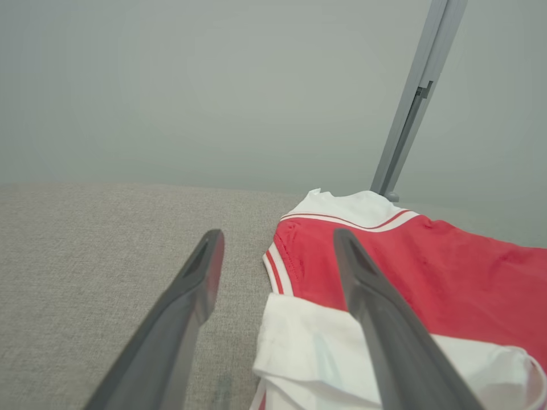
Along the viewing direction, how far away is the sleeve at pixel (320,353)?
13.0 cm

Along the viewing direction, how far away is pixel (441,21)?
52.8 cm

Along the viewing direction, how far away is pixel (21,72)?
54.7 cm

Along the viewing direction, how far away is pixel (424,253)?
25.3 cm

